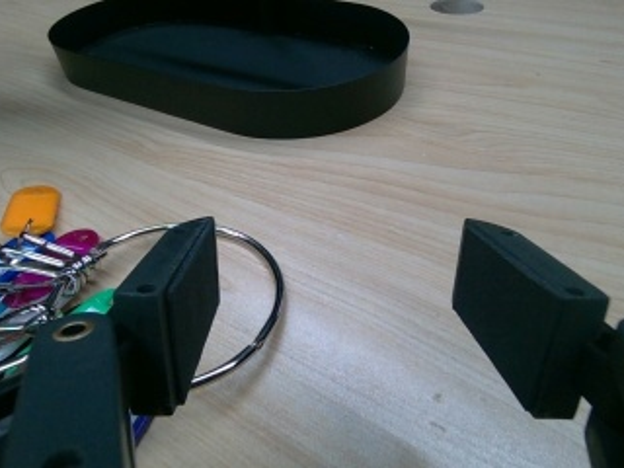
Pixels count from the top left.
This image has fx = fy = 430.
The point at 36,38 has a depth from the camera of 39.5 centimetres.
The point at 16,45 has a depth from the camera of 38.4 centimetres.
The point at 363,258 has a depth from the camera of 17.8 centimetres.
